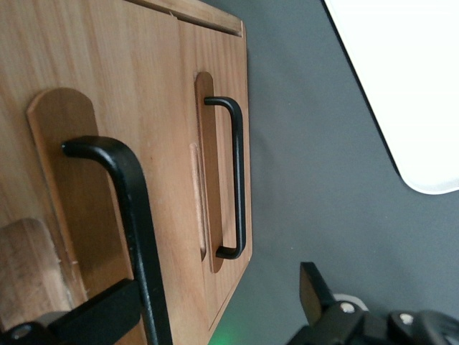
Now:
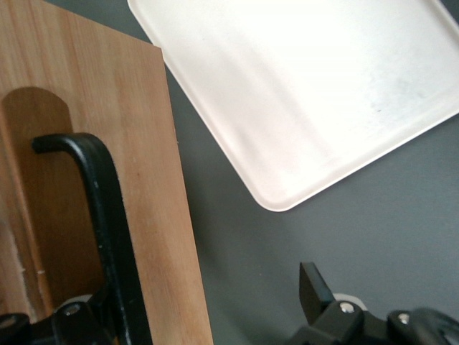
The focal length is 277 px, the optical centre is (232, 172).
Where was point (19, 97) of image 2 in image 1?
moved
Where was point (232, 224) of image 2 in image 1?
[356, 198]
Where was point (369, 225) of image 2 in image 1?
out of view
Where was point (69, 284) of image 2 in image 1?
moved
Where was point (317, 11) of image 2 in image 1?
out of view
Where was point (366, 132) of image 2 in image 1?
out of view
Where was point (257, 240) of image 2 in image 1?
[383, 218]
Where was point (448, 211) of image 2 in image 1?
out of view
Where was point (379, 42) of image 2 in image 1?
out of view
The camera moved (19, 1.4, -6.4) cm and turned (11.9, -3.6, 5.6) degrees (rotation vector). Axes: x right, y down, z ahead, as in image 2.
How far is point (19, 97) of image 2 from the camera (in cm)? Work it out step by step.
In image 1: it moved, so can't triangulate
Estimated depth ≈ 12.2 cm
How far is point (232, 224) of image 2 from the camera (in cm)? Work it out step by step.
In image 1: (356, 198)
Lens distortion: small
With the camera's turn undone = (356, 198) rotated by (-11.9, 3.6, -5.6) degrees = (388, 246)
Shift in x = 388 - 232 = 156 px
Pixels from centre = 388 - 232 = 156 px
Depth = (focal length × move right - pixels from centre × move ahead) / shift = (277 × 19 - 156 × (-6.4)) / 156 = (5263 - (-998.4)) / 156 = 6261.4 / 156 = 40.1 cm
